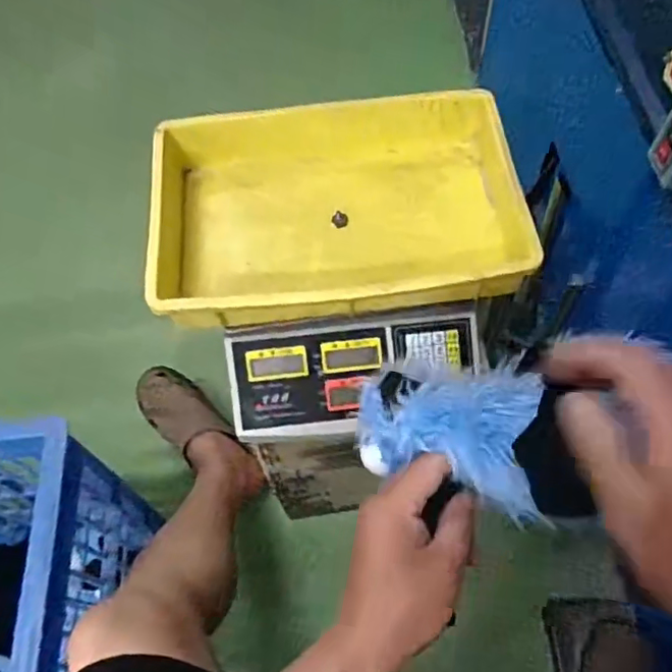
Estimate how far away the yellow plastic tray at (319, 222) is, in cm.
61.3
